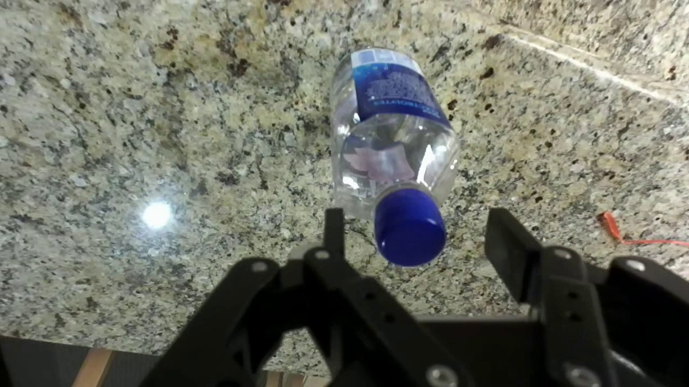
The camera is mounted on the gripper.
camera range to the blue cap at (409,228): 0.163 meters
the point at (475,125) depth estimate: 0.336 meters
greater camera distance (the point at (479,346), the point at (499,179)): the point at (499,179)
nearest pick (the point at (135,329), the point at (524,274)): the point at (524,274)
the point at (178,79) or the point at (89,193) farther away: the point at (89,193)
